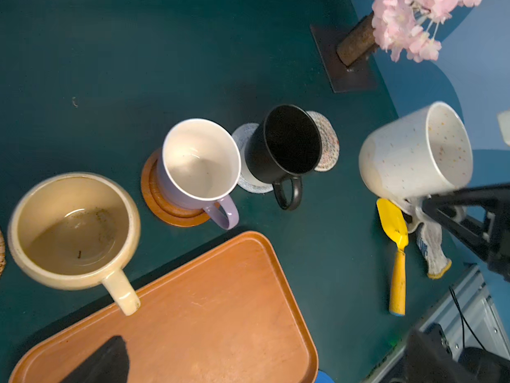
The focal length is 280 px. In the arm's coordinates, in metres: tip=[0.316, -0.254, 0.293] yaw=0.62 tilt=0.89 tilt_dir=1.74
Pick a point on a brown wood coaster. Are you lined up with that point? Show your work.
Brown wood coaster: at (157, 200)
Spot straight below the gripper: (158, 282)
Offset right in the image ≈ -0.010 m
Offset up in the image ≈ 0.089 m
Image right, in the arm's axes = (cos(yaw), sin(yaw)) = (cos(0.62), sin(0.62)) = (0.814, 0.581)
Image up, in the arm's axes = (-sin(yaw), cos(yaw)) = (-0.581, 0.814)
Move = offset right × image right + offset up × image up = -0.010 × (0.814, 0.581) + 0.089 × (-0.581, 0.814) = (-0.060, 0.067) m
Target = tip + move = (0.316, -0.254) + (-0.060, 0.067) = (0.256, -0.187) m
Length of the move = √((-0.060)² + 0.067²) = 0.090 m
Lined up (within 0.02 m)? 0.090 ≥ 0.02, so no
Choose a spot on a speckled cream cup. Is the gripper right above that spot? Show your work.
Speckled cream cup: at (416, 151)
Spot straight below the gripper: (158, 282)
Offset right in the image ≈ 0.207 m
Offset up in the image ≈ 0.119 m
Image right, in the arm's axes = (cos(yaw), sin(yaw)) = (cos(0.62), sin(0.62)) = (0.814, 0.581)
Image up, in the arm's axes = (-sin(yaw), cos(yaw)) = (-0.581, 0.814)
Move = offset right × image right + offset up × image up = 0.207 × (0.814, 0.581) + 0.119 × (-0.581, 0.814) = (0.099, 0.217) m
Target = tip + move = (0.316, -0.254) + (0.099, 0.217) = (0.415, -0.037) m
Length of the move = √(0.099² + 0.217²) = 0.239 m
Lined up (within 0.02 m)? 0.239 ≥ 0.02, so no
